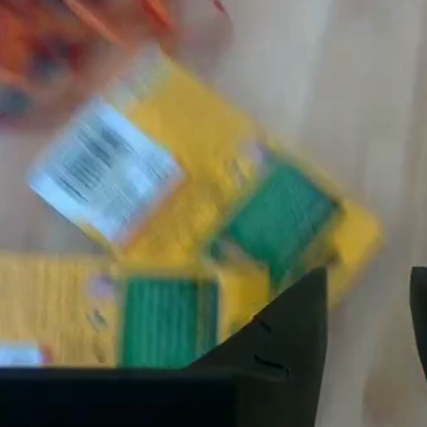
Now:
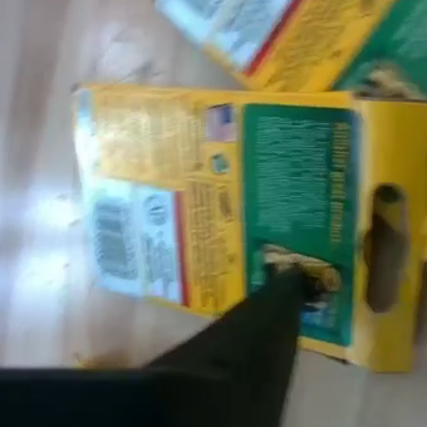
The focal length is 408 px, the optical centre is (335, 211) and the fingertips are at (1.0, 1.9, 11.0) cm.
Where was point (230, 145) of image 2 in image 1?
[109, 303]
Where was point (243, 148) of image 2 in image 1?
[122, 305]
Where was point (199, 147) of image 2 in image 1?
[77, 305]
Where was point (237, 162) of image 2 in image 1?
[116, 315]
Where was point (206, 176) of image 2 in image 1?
[83, 327]
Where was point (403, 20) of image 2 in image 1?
[242, 217]
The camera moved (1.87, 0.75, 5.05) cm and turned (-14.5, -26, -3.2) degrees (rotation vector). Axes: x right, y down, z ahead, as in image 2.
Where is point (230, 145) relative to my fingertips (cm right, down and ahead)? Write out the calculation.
In image 1: (109, 303)
Lens distortion: small
Corrected for the turn = (109, 303) rotated by (14.5, 26, 3.2) degrees = (315, 186)
Parallax in x = 315 − 230 = 85 px
Pixels from centre = 315 − 335 = -20 px
Depth = (focal length × move right − pixels from centre × move ahead) ÷ parallax = (408 × 1.87 − (-20) × 5.05) ÷ 85 = (762.96 − (-101)) ÷ 85 = 863.96 ÷ 85 = 10.2 cm
Right of the camera = (x − centre x) × depth ÷ focal length = (230 − 335) × 10.2 ÷ 408 = -2.6 cm
Down from the camera = (y − centre y) × depth ÷ focal length = (145 − 211) × 10.2 ÷ 408 = -1.6 cm
From the fingertips = (right, down, depth) − fingertips = (-2.6, -1.6, 10.2) − (1.0, 1.9, 11.0) = (-3.6, -3.5, -0.8) cm
If I closed now, would that point be between the fingertips? no
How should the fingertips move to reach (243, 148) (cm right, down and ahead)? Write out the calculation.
In image 1: (122, 305)
Lens distortion: small
Corrected for the turn = (122, 305) rotated by (14.5, 26, 3.2) degrees = (325, 188)
Parallax in x = 325 − 243 = 82 px
Pixels from centre = 325 − 335 = -10 px
Depth = (focal length × move right − pixels from centre × move ahead) ÷ parallax = (408 × 1.87 − (-10) × 5.05) ÷ 82 = (762.96 − (-50.5)) ÷ 82 = 813.46 ÷ 82 = 9.9 cm
Right of the camera = (x − centre x) × depth ÷ focal length = (243 − 335) × 9.9 ÷ 408 = -2.2 cm
Down from the camera = (y − centre y) × depth ÷ focal length = (148 − 211) × 9.9 ÷ 408 = -1.5 cm
From the fingertips = (right, down, depth) − fingertips = (-2.2, -1.5, 9.9) − (1.0, 1.9, 11.0) = (-3.2, -3.4, -1.1) cm
If I closed now, would that point be between the fingertips? no
